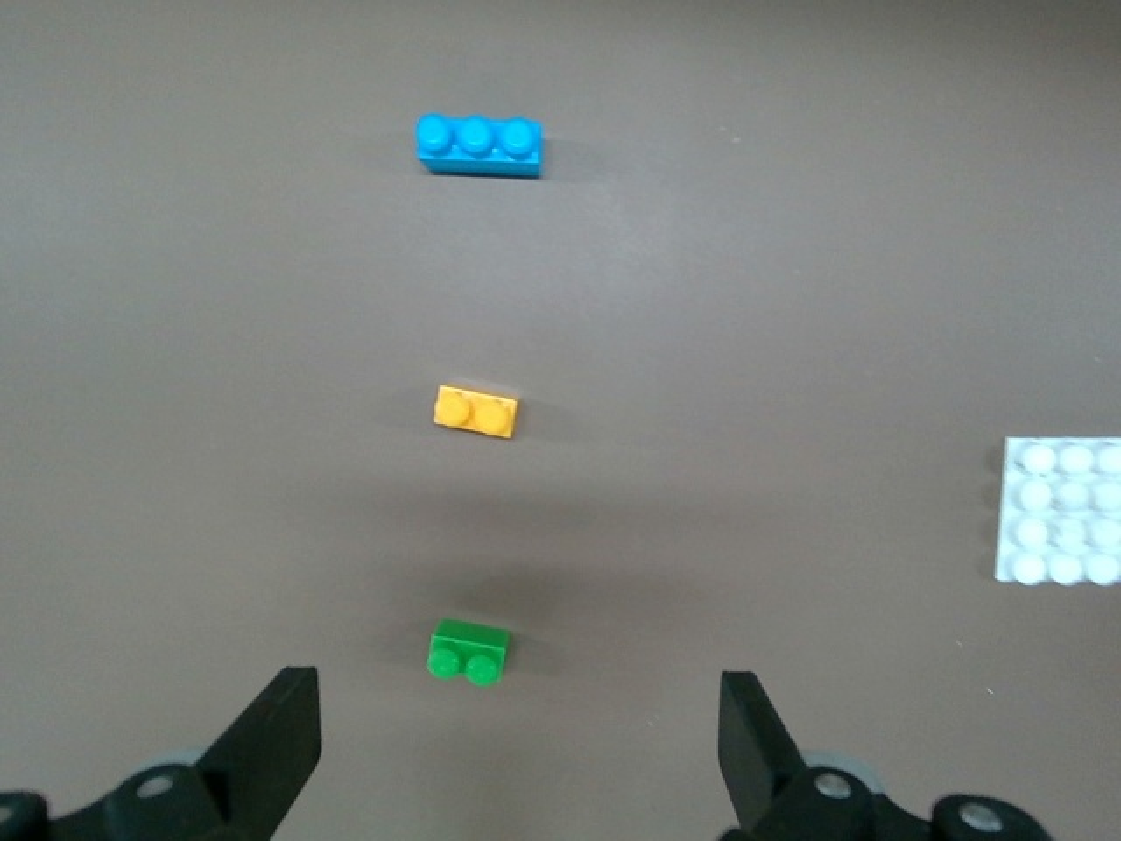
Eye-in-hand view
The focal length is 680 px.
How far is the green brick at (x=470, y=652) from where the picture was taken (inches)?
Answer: approx. 22.4 inches
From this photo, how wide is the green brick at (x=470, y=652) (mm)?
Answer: approx. 65 millimeters
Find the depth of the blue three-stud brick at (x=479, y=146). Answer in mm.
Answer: approx. 516 millimeters
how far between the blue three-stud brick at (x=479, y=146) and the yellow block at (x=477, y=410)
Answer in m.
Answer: approx. 0.203 meters
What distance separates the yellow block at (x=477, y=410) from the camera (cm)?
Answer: approx. 53.8 centimeters
